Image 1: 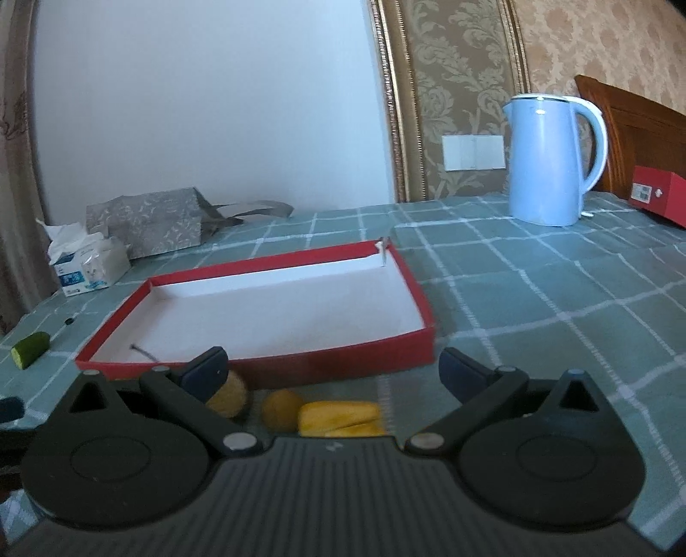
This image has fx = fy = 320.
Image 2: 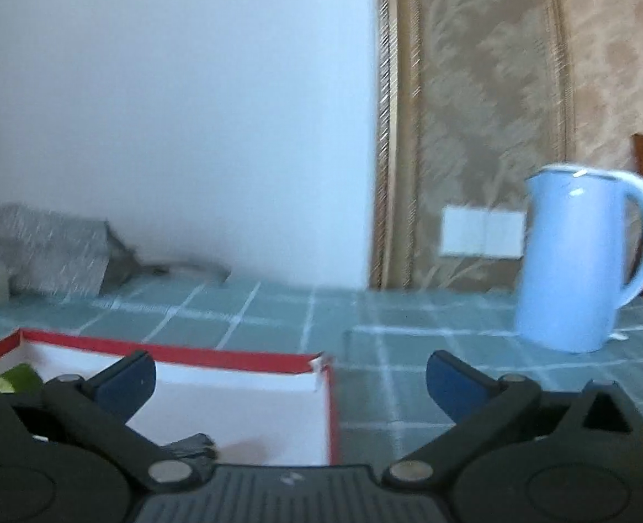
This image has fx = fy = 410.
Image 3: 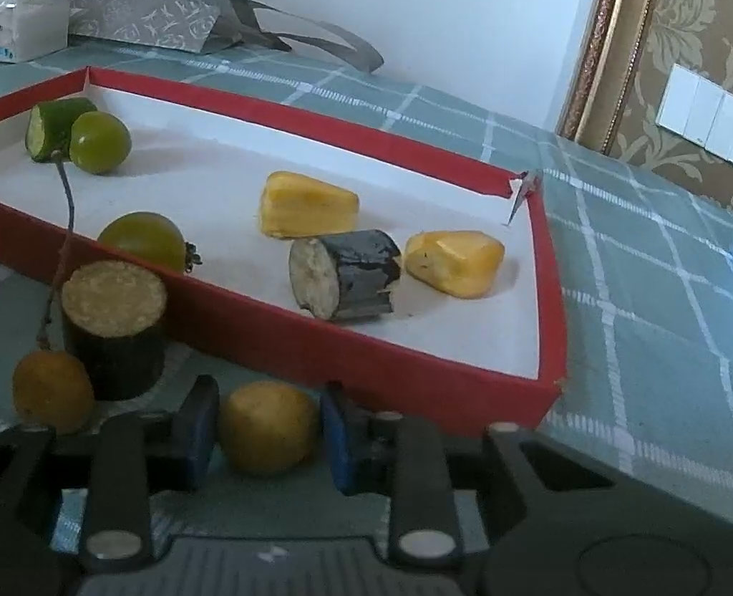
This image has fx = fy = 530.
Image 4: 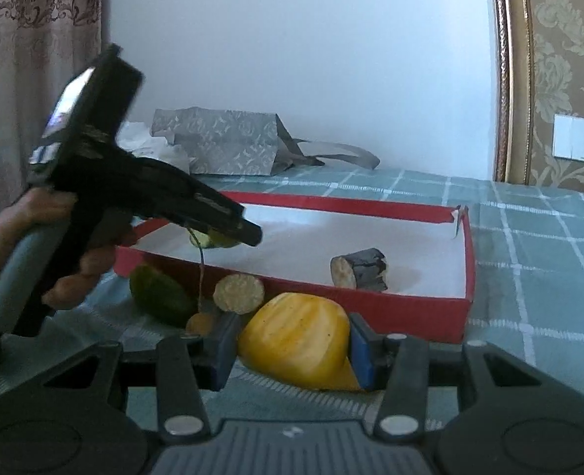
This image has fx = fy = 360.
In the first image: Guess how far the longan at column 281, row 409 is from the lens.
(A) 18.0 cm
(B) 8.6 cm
A
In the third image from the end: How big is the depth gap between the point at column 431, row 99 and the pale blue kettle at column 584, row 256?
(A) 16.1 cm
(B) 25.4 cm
B
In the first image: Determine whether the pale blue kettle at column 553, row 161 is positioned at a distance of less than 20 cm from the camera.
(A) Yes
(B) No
B
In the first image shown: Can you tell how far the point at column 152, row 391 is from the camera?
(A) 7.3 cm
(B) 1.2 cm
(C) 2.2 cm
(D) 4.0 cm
A
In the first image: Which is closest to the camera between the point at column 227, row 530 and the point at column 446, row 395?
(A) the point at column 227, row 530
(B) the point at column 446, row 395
A
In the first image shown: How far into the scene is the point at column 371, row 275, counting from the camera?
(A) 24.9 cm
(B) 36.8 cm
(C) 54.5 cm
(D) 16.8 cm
B
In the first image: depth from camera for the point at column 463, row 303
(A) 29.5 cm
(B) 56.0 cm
A
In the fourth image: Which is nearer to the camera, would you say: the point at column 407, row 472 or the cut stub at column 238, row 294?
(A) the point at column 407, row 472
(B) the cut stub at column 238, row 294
A
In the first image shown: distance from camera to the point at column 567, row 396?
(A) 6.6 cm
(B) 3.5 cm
A
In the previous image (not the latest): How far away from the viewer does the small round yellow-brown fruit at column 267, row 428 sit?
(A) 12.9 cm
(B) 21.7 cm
A
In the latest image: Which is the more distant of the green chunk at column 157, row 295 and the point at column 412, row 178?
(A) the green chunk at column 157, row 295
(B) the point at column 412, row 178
B
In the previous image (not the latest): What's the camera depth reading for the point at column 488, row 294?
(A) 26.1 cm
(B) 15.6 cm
A
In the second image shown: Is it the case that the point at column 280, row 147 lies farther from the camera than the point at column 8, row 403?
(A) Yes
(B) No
A
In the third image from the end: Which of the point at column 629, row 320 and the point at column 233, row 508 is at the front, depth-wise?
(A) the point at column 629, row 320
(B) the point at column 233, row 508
B
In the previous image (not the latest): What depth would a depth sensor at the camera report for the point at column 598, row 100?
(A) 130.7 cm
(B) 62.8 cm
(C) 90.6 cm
B
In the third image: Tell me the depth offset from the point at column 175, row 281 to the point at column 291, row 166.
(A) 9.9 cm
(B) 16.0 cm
B
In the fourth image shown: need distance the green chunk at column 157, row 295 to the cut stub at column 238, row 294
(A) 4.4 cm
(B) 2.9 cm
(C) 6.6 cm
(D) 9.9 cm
C
